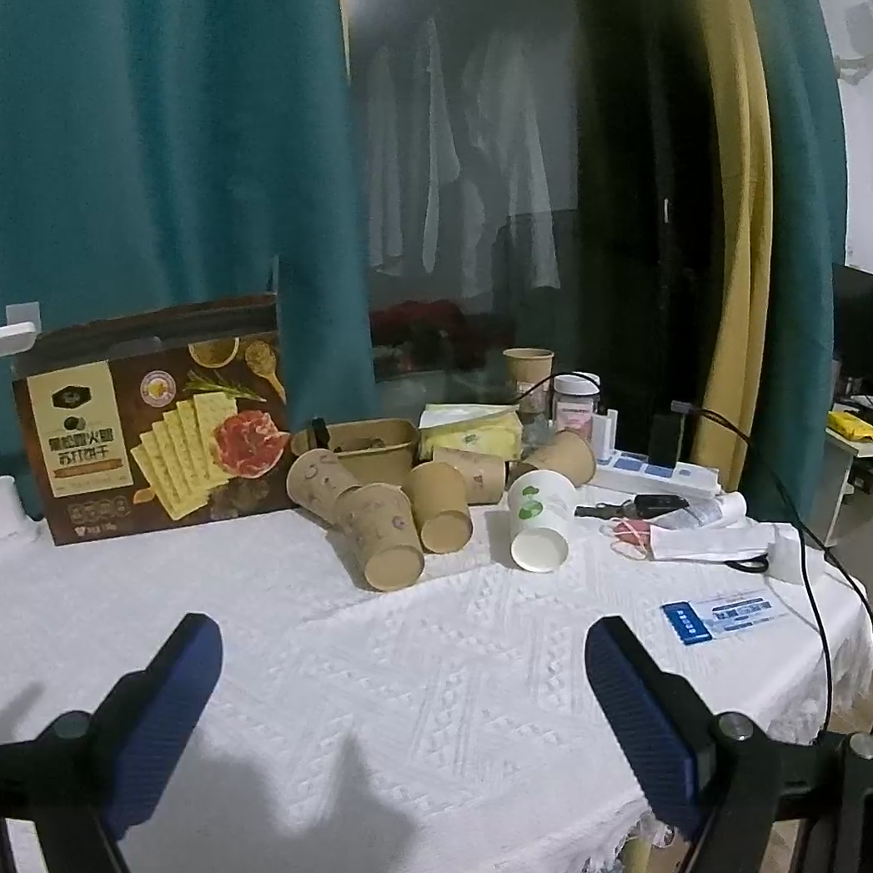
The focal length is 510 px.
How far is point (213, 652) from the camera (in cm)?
10.7
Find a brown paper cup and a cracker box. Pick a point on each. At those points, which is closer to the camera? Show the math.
Brown paper cup: at (376, 519), depth ≈ 46.5 cm
Cracker box: at (153, 421), depth ≈ 53.7 cm
Compare the depths: 46.5 < 53.7
Closer to the camera: brown paper cup
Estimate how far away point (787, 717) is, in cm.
30.9
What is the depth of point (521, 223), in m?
1.35
